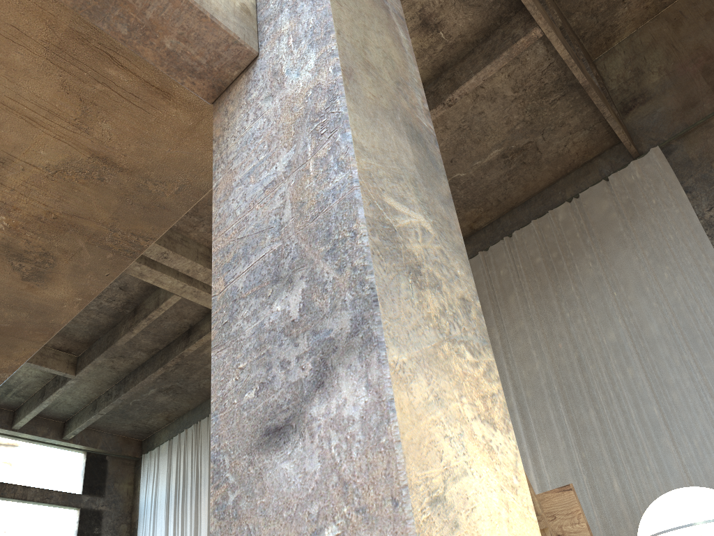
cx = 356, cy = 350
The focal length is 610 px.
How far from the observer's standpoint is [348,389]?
156cm

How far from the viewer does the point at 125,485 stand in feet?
63.4

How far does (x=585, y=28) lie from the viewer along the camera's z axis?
1166 centimetres

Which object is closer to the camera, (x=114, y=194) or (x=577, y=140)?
(x=114, y=194)

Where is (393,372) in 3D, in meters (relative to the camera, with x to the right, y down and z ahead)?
(0.09, 0.05, 1.51)

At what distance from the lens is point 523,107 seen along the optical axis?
33.9ft

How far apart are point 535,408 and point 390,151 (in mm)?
9108

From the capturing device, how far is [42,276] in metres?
4.38

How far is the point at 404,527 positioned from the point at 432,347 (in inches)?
22.6

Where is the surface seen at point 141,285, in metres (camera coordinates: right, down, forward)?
(-4.66, -1.42, 13.23)

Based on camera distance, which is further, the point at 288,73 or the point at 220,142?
the point at 220,142

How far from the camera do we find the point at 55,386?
1576 centimetres

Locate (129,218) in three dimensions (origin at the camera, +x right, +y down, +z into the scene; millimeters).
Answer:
(-1480, -863, 3983)

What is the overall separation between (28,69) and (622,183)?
33.3 ft

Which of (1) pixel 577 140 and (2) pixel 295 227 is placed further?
(1) pixel 577 140

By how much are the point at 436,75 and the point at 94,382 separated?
12.0 m

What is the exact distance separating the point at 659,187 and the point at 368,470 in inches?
419

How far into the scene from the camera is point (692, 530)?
136cm

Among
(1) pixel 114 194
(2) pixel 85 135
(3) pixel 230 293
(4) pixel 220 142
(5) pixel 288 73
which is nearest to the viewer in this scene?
(3) pixel 230 293

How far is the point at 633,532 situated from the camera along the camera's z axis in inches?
350

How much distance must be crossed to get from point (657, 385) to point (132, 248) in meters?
8.04

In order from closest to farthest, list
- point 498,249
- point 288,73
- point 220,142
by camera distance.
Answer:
point 288,73
point 220,142
point 498,249

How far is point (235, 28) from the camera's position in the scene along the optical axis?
249 centimetres
